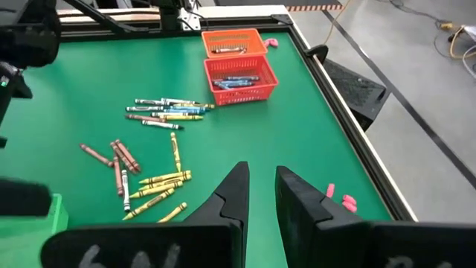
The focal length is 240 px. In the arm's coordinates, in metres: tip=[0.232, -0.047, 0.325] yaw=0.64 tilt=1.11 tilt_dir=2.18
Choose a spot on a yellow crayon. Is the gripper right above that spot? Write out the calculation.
Yellow crayon: at (171, 190)
Going straight down, the gripper lands: below the image
Offset right in the image: about -0.118 m
Offset up in the image: about 0.149 m
Image right, in the arm's axes = (cos(yaw), sin(yaw)) = (cos(0.64), sin(0.64)) = (0.802, 0.597)
Image up, in the arm's axes = (-sin(yaw), cos(yaw)) = (-0.597, 0.802)
Move = offset right * image right + offset up * image up = -0.118 * (0.802, 0.597) + 0.149 * (-0.597, 0.802) = (-0.184, 0.049) m
New position = tip + move = (0.232, -0.047) + (-0.184, 0.049) = (0.048, 0.002) m
Length of the move = sqrt((-0.184)^2 + 0.049^2) = 0.190 m
Lined up (within 0.02 m)? 0.190 >= 0.02, so no
